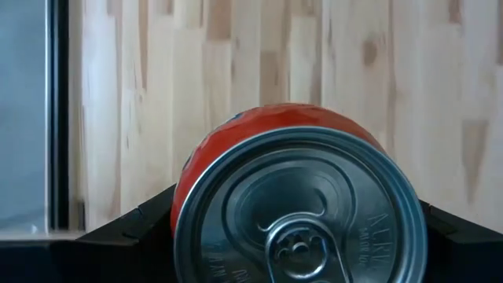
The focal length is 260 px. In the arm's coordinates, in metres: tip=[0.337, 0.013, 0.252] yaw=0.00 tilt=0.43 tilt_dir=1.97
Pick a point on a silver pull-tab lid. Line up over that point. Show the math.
Silver pull-tab lid: at (299, 205)
Going straight down, the gripper lands at: (276, 188)
Error right in the image ≈ 0.010 m
Error up in the image ≈ 0.000 m
Image right, in the arm's axes = (cos(yaw), sin(yaw)) = (cos(0.00), sin(0.00)) = (1.000, 0.000)
Image up, in the arm's axes = (-sin(yaw), cos(yaw)) = (0.000, 1.000)
Move = error right × image right + error up × image up = 0.010 × (1.000, 0.000) + 0.000 × (0.000, 1.000) = (0.010, 0.000) m
Goal = tip + move = (0.337, 0.013) + (0.010, 0.000) = (0.347, 0.013) m
Distance to move = √(0.010² + 0.000²) = 0.010 m
Lined up before moving (within 0.02 m)? 0.010 < 0.02, so yes
